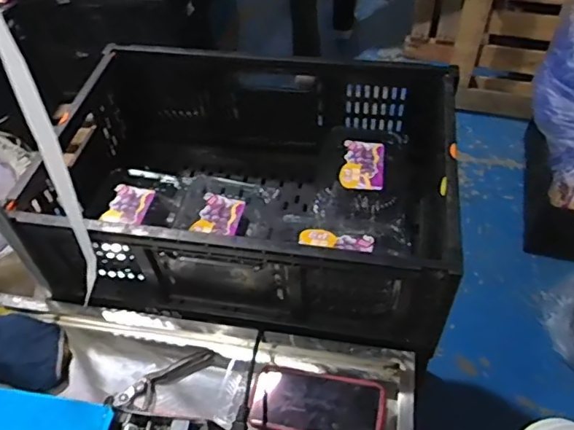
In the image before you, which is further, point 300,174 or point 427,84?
point 300,174

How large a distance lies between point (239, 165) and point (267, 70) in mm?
214

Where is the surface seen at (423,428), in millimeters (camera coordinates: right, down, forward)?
(395, 617, 1512)

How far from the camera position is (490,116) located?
7.013ft

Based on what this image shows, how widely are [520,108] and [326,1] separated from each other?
1.17 m

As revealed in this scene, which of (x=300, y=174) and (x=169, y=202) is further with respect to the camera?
(x=300, y=174)

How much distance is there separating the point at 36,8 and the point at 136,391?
1808 mm

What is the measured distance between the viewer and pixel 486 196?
77.21 inches

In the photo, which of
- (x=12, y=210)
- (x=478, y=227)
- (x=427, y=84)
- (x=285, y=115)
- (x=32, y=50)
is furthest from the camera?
(x=32, y=50)

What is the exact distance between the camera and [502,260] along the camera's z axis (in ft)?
5.66

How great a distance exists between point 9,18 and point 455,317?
199.5cm

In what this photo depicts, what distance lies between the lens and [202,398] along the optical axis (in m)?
0.69

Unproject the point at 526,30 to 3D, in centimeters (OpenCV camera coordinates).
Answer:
(107.9, -83.1, 234.9)

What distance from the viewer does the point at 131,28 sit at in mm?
2027

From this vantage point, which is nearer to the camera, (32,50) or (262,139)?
(262,139)

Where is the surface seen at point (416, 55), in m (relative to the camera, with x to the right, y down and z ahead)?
(0.639, -0.788, 2.572)

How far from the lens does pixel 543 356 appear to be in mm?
1578

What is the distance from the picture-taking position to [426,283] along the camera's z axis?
2.056 feet

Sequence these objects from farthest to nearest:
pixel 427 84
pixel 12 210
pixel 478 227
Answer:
1. pixel 478 227
2. pixel 427 84
3. pixel 12 210

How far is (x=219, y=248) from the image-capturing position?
641 millimetres

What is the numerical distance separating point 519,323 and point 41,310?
4.591 feet

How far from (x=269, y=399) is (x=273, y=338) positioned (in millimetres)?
84

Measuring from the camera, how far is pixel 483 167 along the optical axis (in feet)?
6.70
